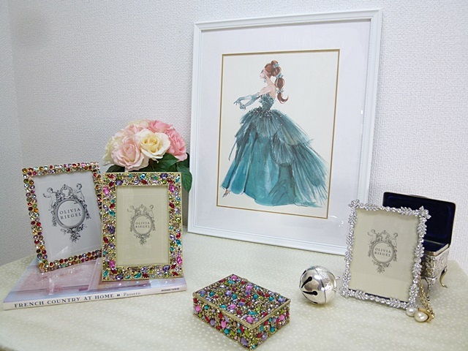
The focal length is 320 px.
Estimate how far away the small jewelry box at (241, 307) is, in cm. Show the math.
Opposite edges: (204, 287), (278, 331)
Real size ≈ 13.5 cm
Size in the image = √((278 − 204)² + (331 − 287)²) = 86 px
Depth = focal length × real size ÷ size in the image = 320 × 13.5 ÷ 86 = 50.2 cm
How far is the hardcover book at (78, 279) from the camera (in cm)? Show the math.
Opposite edges: (3, 300), (185, 281)
Real size ≈ 37.4 cm
Size in the image = √((185 − 3)² + (300 − 281)²) = 183 px
Depth = focal length × real size ÷ size in the image = 320 × 37.4 ÷ 183 = 65.4 cm
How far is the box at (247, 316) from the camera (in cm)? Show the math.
Opposite edges: (198, 290), (279, 330)
Real size ≈ 14.2 cm
Size in the image = √((279 − 198)² + (330 − 290)²) = 90 px
Depth = focal length × real size ÷ size in the image = 320 × 14.2 ÷ 90 = 50.5 cm
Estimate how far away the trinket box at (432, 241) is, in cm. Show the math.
Opposite edges: (428, 197), (428, 290)
Real size ≈ 18.3 cm
Size in the image = 290 − 197 = 93 px
Depth = focal length × real size ÷ size in the image = 320 × 18.3 ÷ 93 = 63.0 cm
